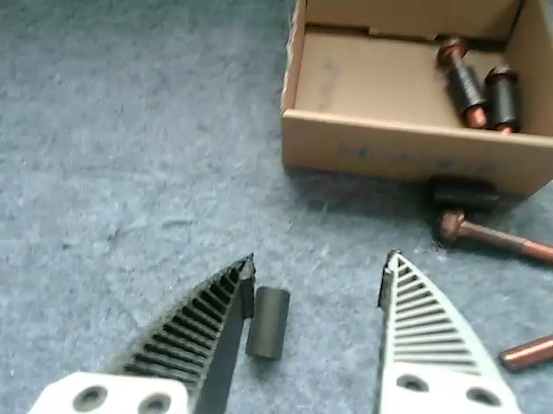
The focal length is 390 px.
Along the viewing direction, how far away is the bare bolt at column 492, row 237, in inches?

About 8.3 inches.

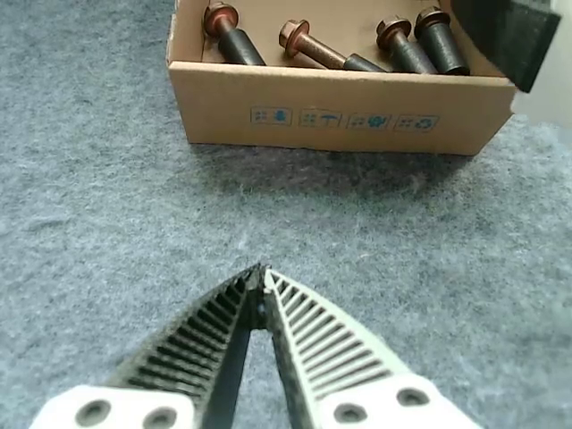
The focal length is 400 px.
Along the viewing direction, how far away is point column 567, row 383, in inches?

About 6.4 inches.

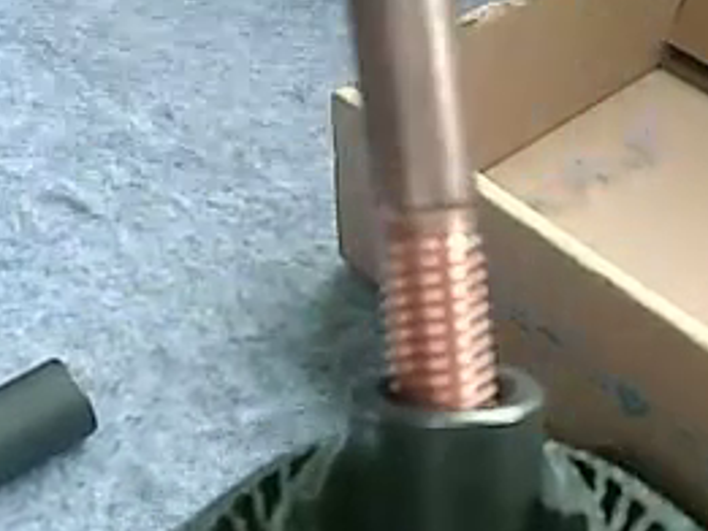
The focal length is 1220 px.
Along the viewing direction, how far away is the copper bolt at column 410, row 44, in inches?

About 4.2 inches.

